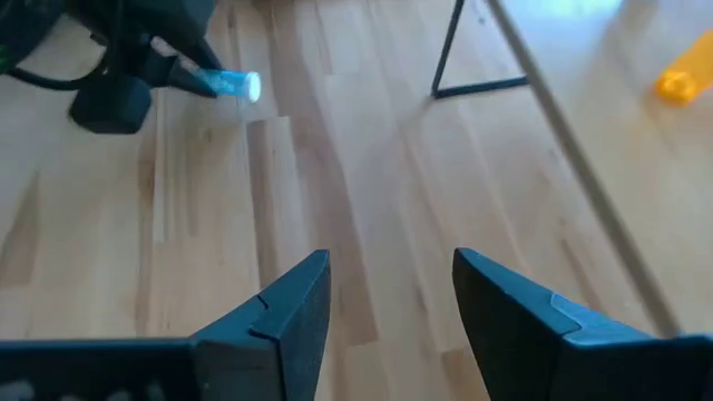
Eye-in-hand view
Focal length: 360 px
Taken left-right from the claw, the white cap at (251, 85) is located 12.5 cm left.
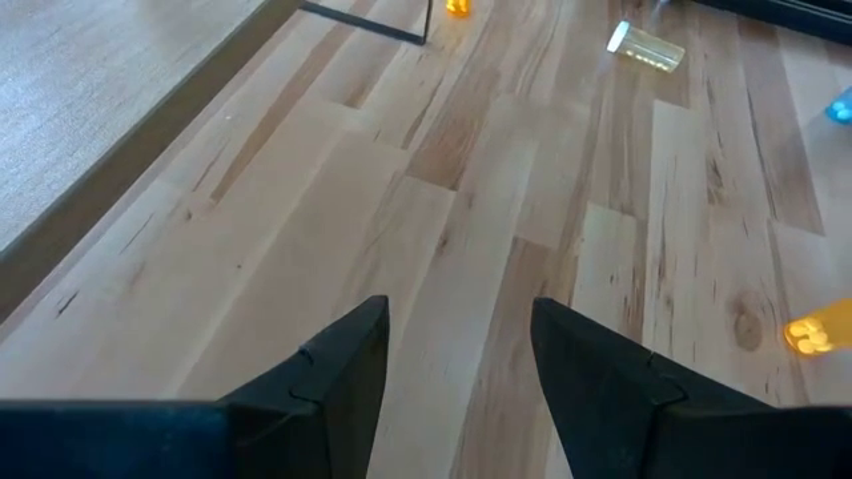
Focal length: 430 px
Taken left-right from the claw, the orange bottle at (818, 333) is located 21.8 cm right.
